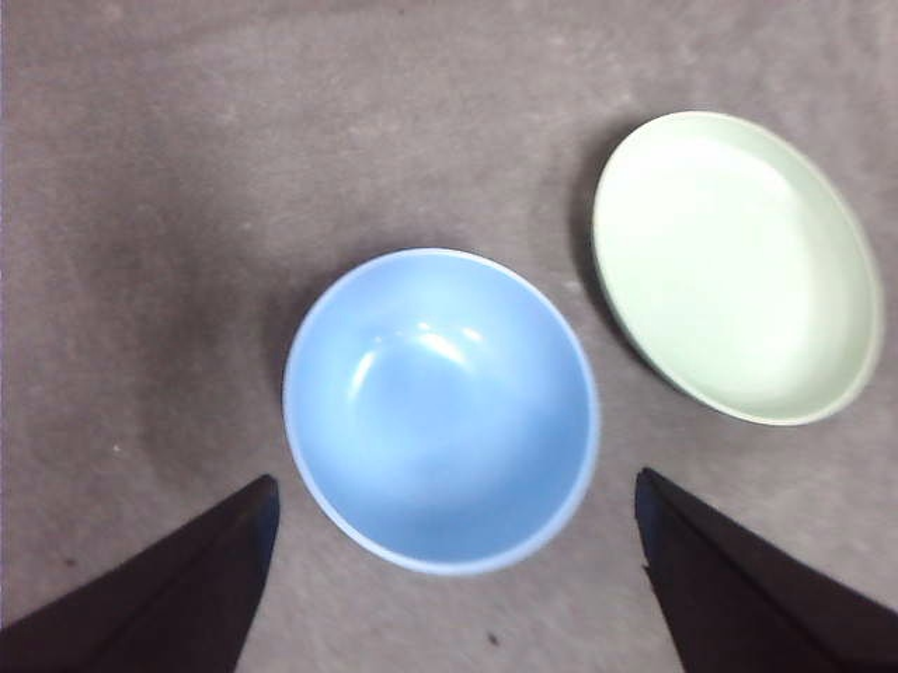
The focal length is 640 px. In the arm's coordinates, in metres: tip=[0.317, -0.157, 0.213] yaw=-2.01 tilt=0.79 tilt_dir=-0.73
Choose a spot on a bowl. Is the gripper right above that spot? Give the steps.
Bowl: at (439, 410)
Going straight down, the gripper lands at: (368, 545)
Gap right in the image: about 0.038 m
Gap up in the image: about 0.068 m
Image right, in the arm's axes = (cos(yaw), sin(yaw)) = (cos(-2.01), sin(-2.01)) = (-0.425, -0.905)
Image up, in the arm's axes = (-sin(yaw), cos(yaw)) = (0.905, -0.425)
Move = gap right * image right + gap up * image up = 0.038 * (-0.425, -0.905) + 0.068 * (0.905, -0.425) = (0.045, -0.063) m
Goal = tip + move = (0.317, -0.157) + (0.045, -0.063) = (0.362, -0.220) m
Distance to move = sqrt(0.045^2 + (-0.063)^2) = 0.077 m
Lined up (within 0.02 m)? 0.077 >= 0.02, so no
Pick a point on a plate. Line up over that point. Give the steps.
Plate: at (737, 268)
Going straight down, the gripper lands at: (368, 545)
Gap right in the image: about 0.233 m
Gap up in the image: about 0.176 m
Image right, in the arm's axes = (cos(yaw), sin(yaw)) = (cos(-2.01), sin(-2.01)) = (-0.425, -0.905)
Image up, in the arm's axes = (-sin(yaw), cos(yaw)) = (0.905, -0.425)
Move = gap right * image right + gap up * image up = 0.233 * (-0.425, -0.905) + 0.176 * (0.905, -0.425) = (0.060, -0.286) m
Goal = tip + move = (0.317, -0.157) + (0.060, -0.286) = (0.377, -0.443) m
Distance to move = sqrt(0.060^2 + (-0.286)^2) = 0.292 m
Lined up before the move (within 0.02 m)? 0.292 >= 0.02, so no
